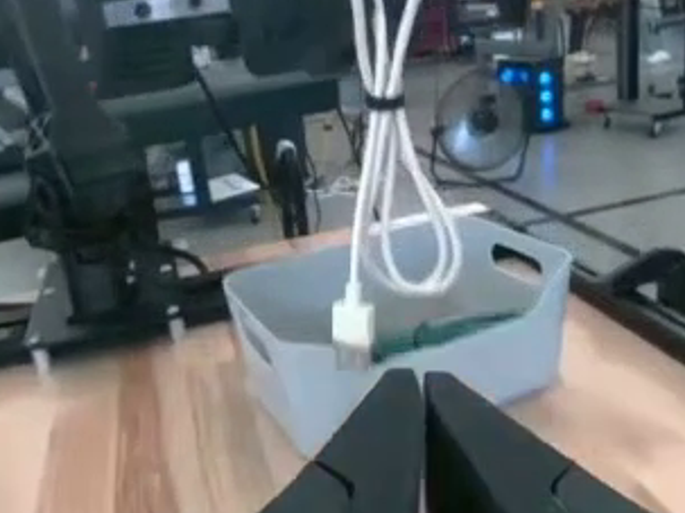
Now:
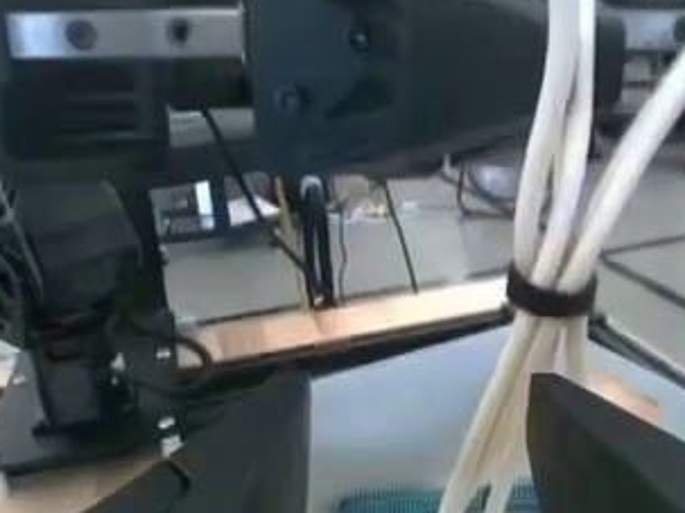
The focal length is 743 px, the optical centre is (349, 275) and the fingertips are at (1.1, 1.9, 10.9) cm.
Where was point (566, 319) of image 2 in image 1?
[391, 110]
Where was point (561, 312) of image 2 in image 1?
[389, 107]
